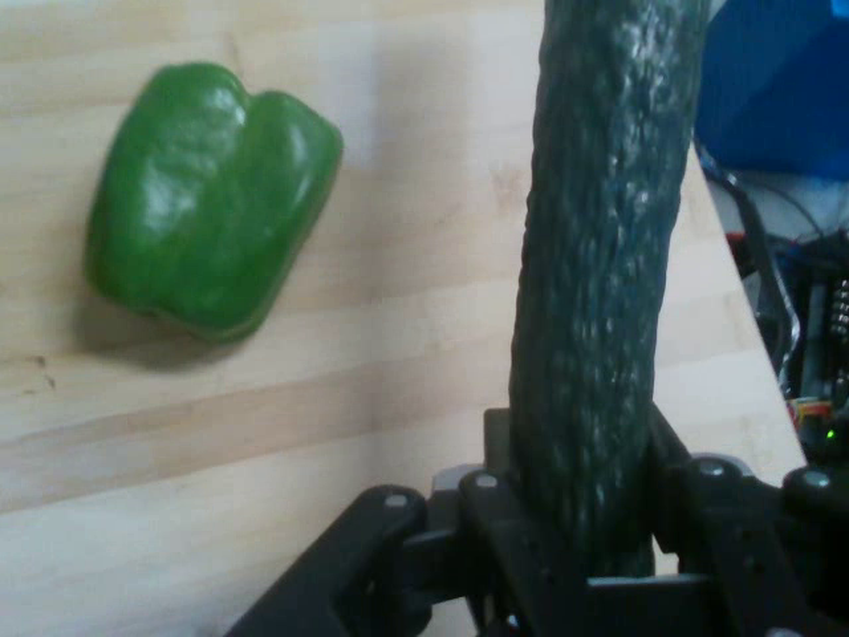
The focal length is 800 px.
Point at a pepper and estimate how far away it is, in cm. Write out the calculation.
Pixel: (216, 182)
Opposite edges: (160, 315), (251, 95)
Size in pixels = √((251 - 160)² + (315 - 95)²) = 238 px
Real size ≈ 7.7 cm
Depth = focal length × real size / size in pixels = 800 × 7.7 / 238 = 25.9 cm
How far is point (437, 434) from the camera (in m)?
0.29
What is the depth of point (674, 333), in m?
0.33
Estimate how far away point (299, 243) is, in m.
0.27
